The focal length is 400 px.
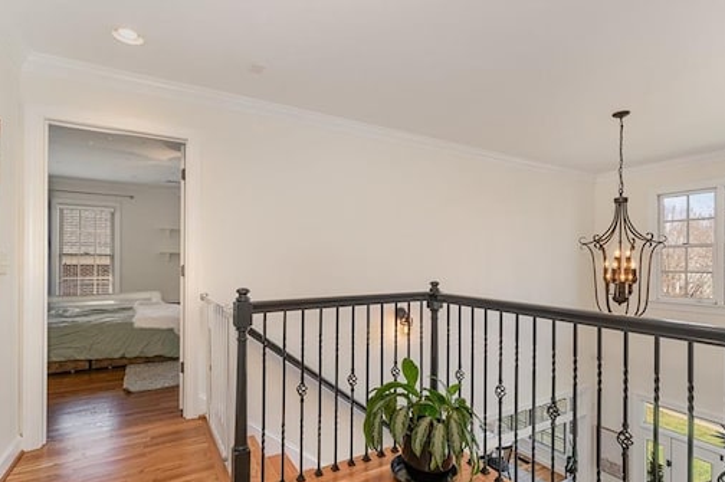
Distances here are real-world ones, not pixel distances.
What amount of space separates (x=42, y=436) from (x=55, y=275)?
501cm

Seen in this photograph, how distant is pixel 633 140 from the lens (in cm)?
423

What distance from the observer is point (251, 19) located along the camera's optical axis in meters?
2.24

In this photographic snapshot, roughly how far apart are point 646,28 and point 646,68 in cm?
55

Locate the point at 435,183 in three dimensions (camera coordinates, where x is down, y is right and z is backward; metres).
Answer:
(-0.62, 0.81, -4.44)

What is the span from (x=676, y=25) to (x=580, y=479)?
596 centimetres

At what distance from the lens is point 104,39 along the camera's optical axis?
2.47m

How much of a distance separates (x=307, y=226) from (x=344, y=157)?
775mm

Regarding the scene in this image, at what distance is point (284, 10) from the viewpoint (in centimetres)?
217

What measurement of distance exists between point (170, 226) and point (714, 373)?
835 centimetres

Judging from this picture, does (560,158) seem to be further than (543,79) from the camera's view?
Yes

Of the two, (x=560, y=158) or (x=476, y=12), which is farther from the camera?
(x=560, y=158)

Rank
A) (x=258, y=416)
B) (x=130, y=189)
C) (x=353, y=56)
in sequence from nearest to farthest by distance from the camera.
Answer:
(x=353, y=56)
(x=258, y=416)
(x=130, y=189)

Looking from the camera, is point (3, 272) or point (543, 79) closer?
point (3, 272)

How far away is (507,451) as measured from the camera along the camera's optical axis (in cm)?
591

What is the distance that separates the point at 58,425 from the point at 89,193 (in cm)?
509

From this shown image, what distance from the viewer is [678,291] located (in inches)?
195

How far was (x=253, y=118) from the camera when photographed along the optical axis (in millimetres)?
3374

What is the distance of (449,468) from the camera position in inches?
81.8

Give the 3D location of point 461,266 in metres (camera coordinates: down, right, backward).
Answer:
(0.31, 1.14, -4.60)

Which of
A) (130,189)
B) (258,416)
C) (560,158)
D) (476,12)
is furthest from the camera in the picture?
(130,189)

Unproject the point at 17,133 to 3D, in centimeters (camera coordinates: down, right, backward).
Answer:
(-67, -216, -258)

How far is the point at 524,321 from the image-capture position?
5.10 m
